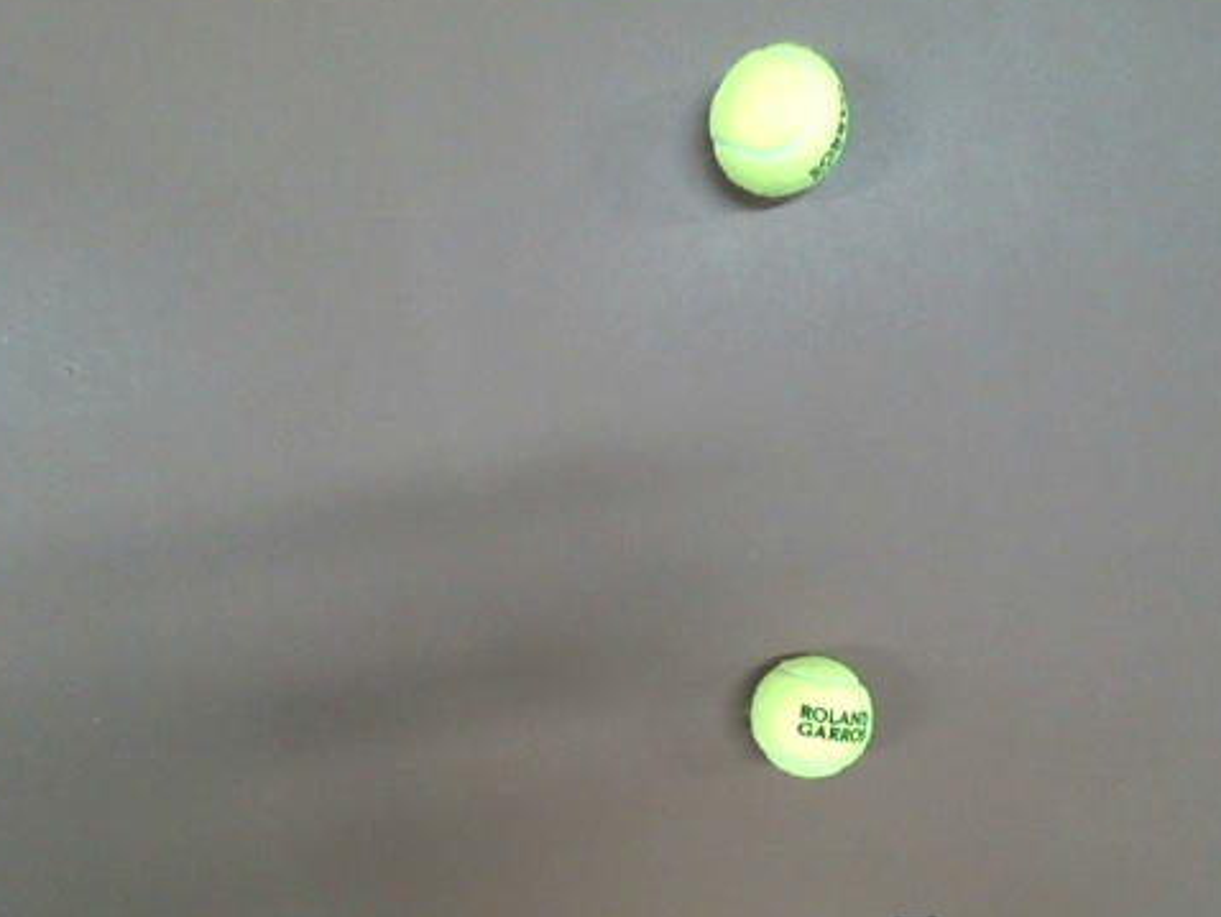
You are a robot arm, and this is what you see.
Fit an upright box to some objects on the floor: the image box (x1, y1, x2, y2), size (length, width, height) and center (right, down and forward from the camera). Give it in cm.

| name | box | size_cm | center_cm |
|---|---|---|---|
| yellow tennis ball | [748, 656, 874, 779] | [6.3, 5.9, 6.2] | [11.2, 14.2, 54.6] |

